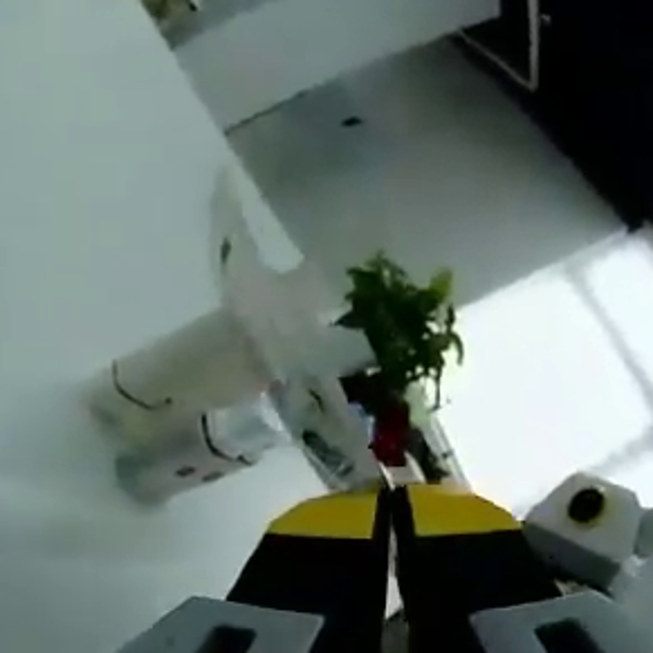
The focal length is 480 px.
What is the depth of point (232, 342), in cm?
27.4
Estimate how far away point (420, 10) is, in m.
2.627
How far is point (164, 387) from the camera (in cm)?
27.9
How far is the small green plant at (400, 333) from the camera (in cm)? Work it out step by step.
True size ~ 28.3 cm
Edge pixels: (388, 391), (412, 280)
Size in the image = sqrt((412 - 388)**2 + (391 - 280)**2) = 114 px
Distance = focal length * true size / size in the image = 480 * 28.3 / 114 = 119.2 cm
